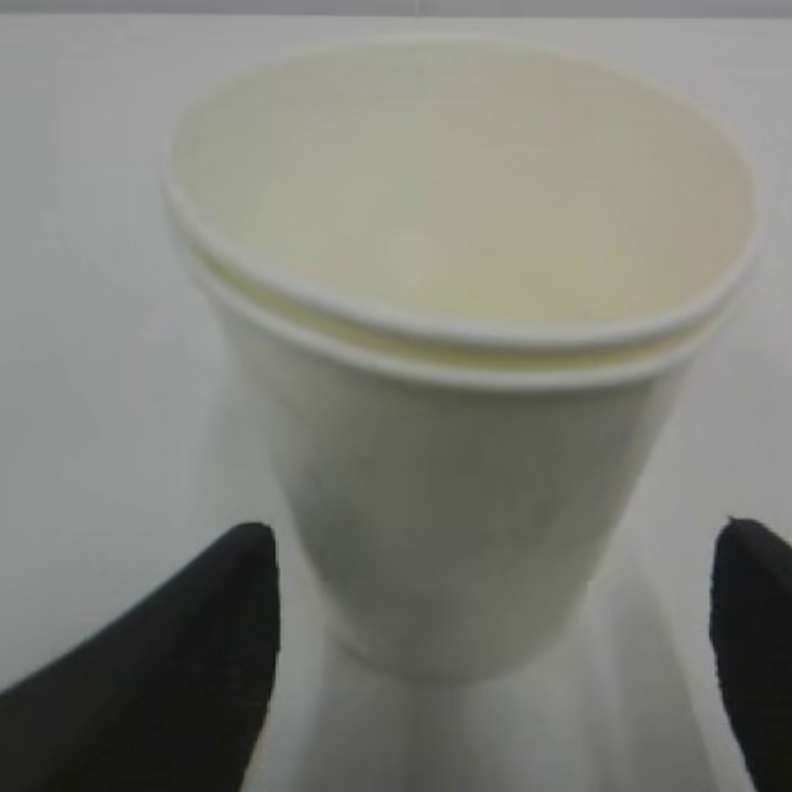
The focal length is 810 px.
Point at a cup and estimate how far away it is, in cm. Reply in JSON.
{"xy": [461, 444], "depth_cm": 9.0}
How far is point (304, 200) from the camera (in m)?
0.123
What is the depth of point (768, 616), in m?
0.098
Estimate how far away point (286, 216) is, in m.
0.120
